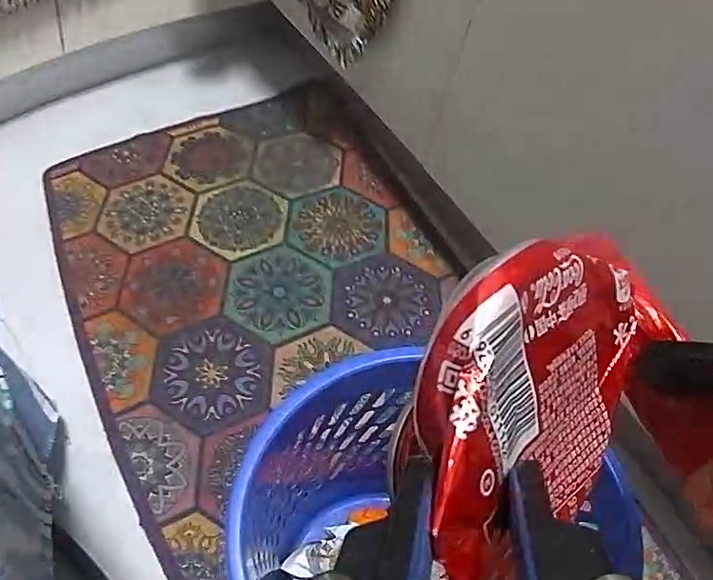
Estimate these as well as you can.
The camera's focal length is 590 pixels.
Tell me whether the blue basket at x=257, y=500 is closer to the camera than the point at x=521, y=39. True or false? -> true
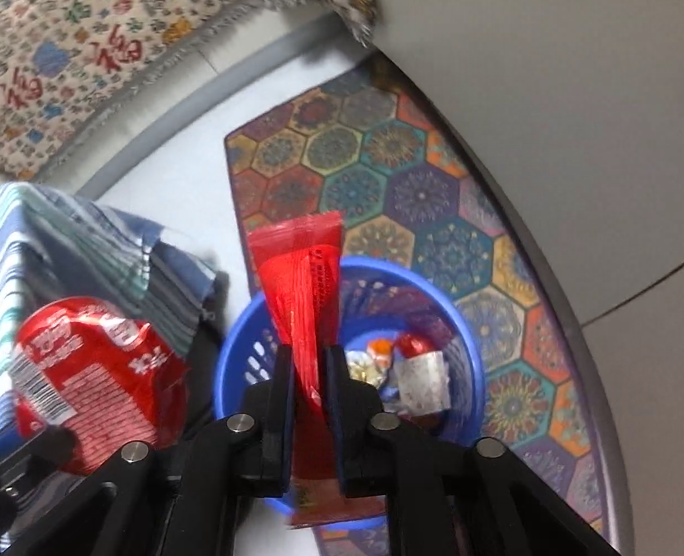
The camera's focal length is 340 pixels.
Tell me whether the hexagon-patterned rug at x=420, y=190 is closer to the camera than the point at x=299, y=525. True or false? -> false
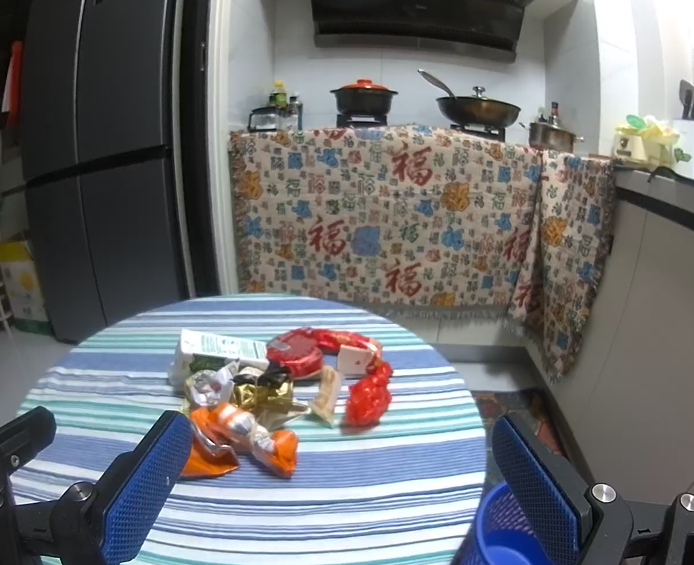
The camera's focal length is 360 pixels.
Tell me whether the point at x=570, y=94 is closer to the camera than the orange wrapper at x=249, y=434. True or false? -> false
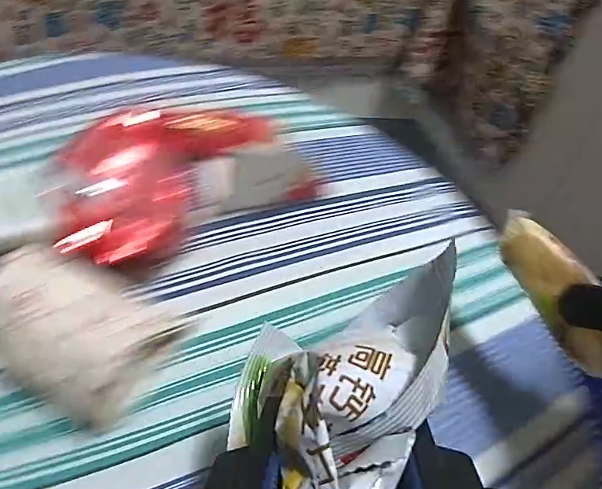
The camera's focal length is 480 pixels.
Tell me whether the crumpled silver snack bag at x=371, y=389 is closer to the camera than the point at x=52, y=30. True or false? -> true
